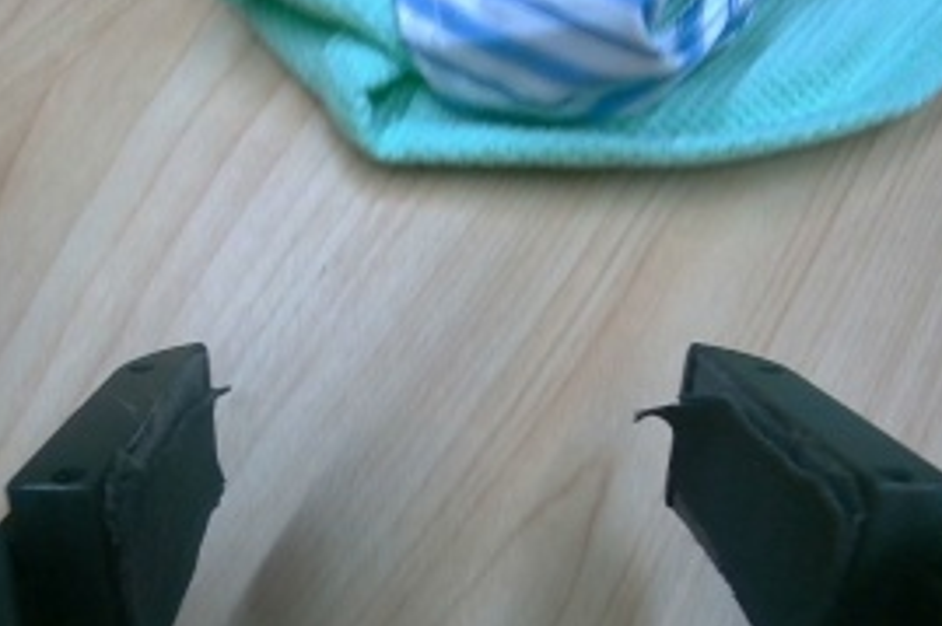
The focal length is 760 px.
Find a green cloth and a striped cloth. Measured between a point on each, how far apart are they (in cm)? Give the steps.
Green cloth: pixel (842, 54), depth ≈ 14.9 cm
Striped cloth: pixel (555, 54), depth ≈ 13.1 cm
Difference in the image plane ≈ 6.1 cm
Depth difference = 14.9 − 13.1 = 1.8 cm
Distance = √(difference in the image plane² + depth difference²) = √(6.1² + 1.8²) = 6.4 cm
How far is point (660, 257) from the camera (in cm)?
13.7
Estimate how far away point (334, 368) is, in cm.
13.1
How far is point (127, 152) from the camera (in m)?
0.153
